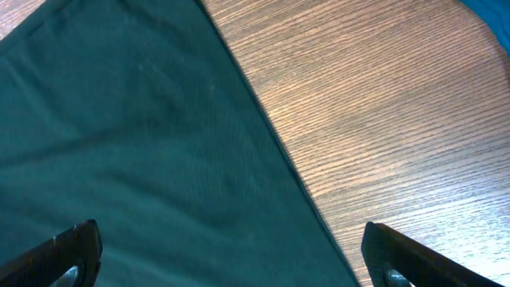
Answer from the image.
### In the direction the gripper is pointing, how far off is the bright blue garment seen at 491,9?
12.8 centimeters

### Looking at this wrist-camera photo, should the end effector go up or down to be pointed right at the bright blue garment seen at 491,9?
Up

### How far do the fingertips need to slide left or right to match up with the bright blue garment seen at 491,9?
16.8 centimeters right

